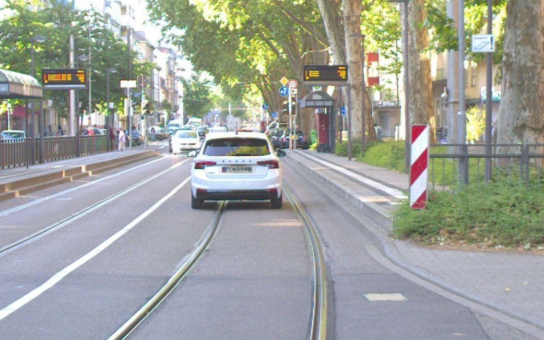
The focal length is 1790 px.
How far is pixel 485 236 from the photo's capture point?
20.6 metres

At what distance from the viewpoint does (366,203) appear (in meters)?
31.0

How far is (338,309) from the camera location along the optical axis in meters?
14.9

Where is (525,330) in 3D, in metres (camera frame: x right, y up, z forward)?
(1.94, -1.22, 13.76)

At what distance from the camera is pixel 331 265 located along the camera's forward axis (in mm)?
19890

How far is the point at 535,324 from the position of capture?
1415 centimetres

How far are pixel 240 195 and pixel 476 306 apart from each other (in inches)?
677

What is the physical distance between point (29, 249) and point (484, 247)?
5766mm

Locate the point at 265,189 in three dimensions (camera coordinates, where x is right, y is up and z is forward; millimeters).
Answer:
(-117, -358, 32358)

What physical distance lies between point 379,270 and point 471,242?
230 cm

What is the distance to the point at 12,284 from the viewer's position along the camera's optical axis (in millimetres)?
17370

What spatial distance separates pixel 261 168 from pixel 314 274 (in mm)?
13909

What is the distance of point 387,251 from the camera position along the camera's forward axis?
20.9 m

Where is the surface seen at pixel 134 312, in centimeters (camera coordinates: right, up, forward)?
(-114, -117, 1478)

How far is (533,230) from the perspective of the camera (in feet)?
66.9

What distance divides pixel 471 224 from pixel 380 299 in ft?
16.2

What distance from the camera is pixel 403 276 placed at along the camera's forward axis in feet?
59.2
